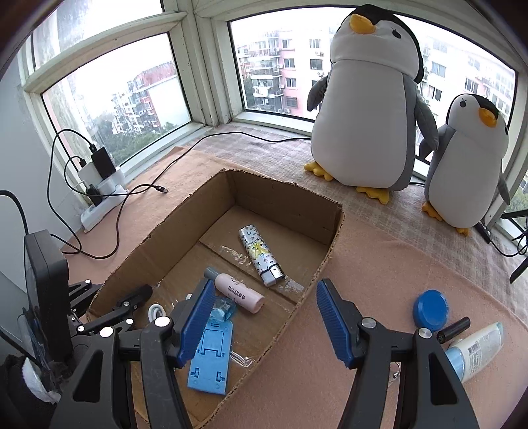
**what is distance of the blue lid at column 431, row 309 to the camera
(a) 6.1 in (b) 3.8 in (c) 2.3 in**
(a)

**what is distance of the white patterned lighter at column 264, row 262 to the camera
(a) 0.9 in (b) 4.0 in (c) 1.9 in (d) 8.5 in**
(d)

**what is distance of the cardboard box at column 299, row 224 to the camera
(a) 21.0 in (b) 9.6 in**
(b)

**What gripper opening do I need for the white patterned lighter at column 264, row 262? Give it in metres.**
0.022 m

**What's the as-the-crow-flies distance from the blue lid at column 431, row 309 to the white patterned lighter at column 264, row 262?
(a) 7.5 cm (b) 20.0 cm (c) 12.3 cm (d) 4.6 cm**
(b)

